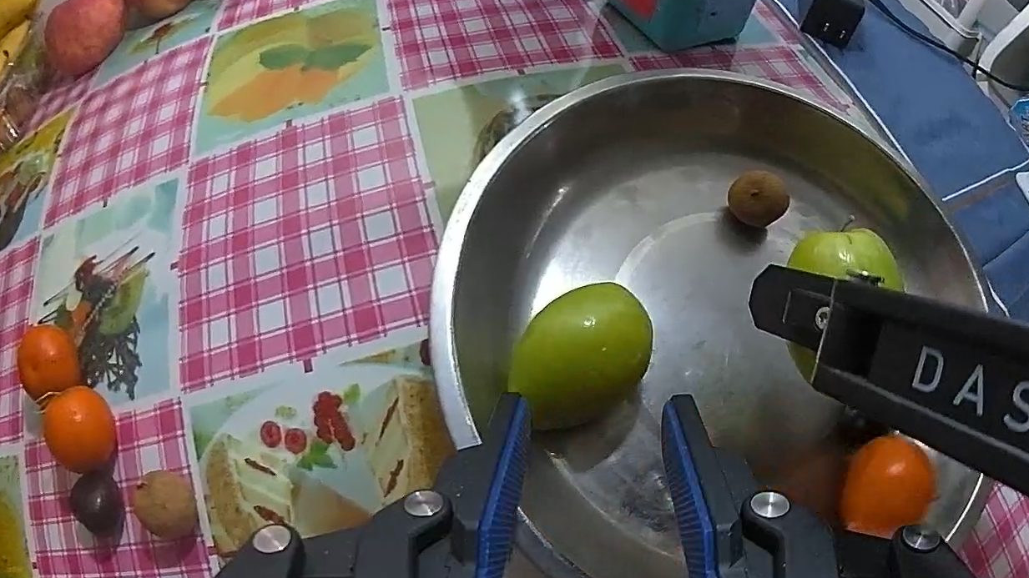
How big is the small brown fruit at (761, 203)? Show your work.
Physical span ≈ 2.4 cm
Opposite edges: (739, 176), (775, 220)
Span in pixels = sqrt((775 - 739)^2 + (220 - 176)^2) = 57 px
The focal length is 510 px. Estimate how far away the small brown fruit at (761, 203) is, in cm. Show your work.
Distance = focal length * physical span / span in pixels = 510 * 2.4 / 57 = 21.5 cm
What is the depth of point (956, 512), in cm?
13.7
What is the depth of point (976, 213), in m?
0.253
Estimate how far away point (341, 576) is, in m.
0.061
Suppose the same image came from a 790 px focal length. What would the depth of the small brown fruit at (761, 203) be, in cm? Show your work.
Distance = focal length * physical span / span in pixels = 790 * 2.4 / 57 = 33.3 cm
